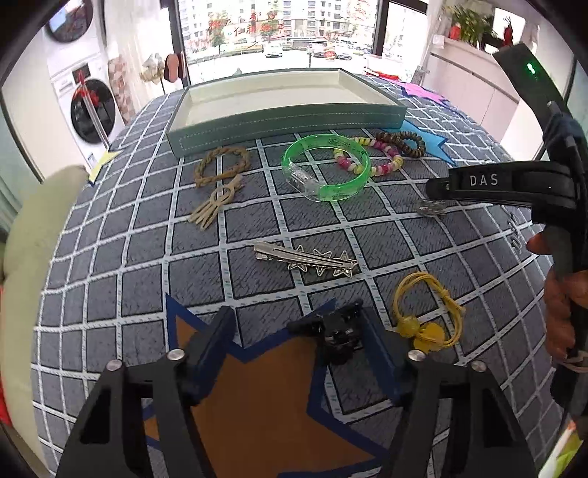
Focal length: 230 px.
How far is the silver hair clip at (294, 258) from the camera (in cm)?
14.3
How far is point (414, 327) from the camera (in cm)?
10.9
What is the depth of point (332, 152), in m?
0.21
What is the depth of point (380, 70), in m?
1.32
